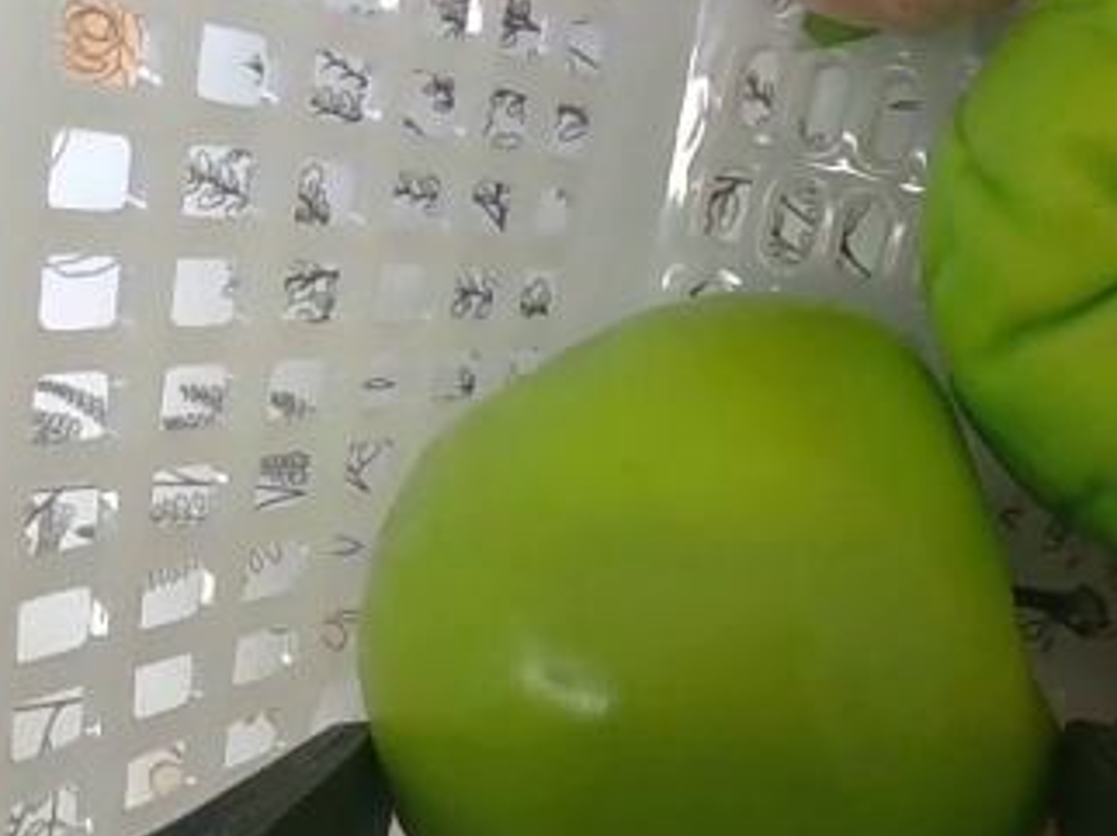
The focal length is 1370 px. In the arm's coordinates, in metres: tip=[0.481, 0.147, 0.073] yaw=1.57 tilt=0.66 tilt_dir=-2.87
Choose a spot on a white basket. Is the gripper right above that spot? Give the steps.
White basket: at (102, 345)
Going straight down, the gripper lands at: (720, 759)
Offset right in the image: about -0.048 m
Offset up in the image: about 0.047 m
Image right, in the arm's axes = (cos(yaw), sin(yaw)) = (cos(1.57), sin(1.57)) = (0.001, 1.000)
Image up, in the arm's axes = (-sin(yaw), cos(yaw)) = (-1.000, 0.001)
Move = offset right * image right + offset up * image up = -0.048 * (0.001, 1.000) + 0.047 * (-1.000, 0.001) = (-0.047, -0.048) m
Target = tip + move = (0.481, 0.147) + (-0.047, -0.048) = (0.434, 0.099) m
Length of the move = sqrt((-0.047)^2 + (-0.048)^2) = 0.067 m
Lined up (within 0.02 m)? 0.067 >= 0.02, so no
